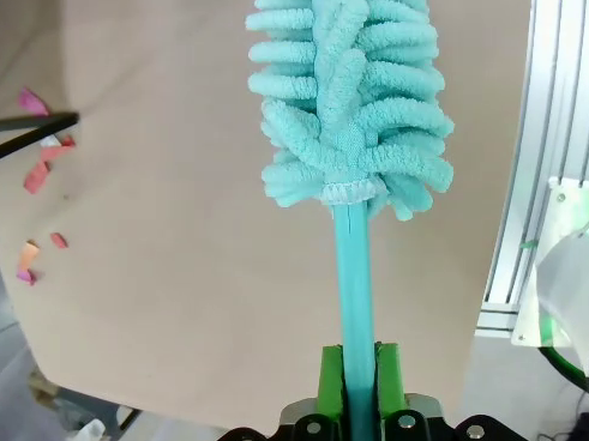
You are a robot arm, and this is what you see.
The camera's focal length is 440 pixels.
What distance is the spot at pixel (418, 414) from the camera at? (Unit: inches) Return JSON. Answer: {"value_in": 3.8}
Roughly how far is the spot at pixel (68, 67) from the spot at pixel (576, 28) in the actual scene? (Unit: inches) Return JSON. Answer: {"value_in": 20.8}
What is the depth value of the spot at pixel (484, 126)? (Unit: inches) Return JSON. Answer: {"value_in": 12.5}
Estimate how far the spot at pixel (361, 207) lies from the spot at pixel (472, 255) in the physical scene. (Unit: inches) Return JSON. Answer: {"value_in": 11.3}
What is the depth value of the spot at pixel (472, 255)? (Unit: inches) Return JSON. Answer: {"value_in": 14.4}
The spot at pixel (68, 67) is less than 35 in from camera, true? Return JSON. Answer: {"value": true}
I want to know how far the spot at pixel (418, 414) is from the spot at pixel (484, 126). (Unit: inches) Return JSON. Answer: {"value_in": 11.0}
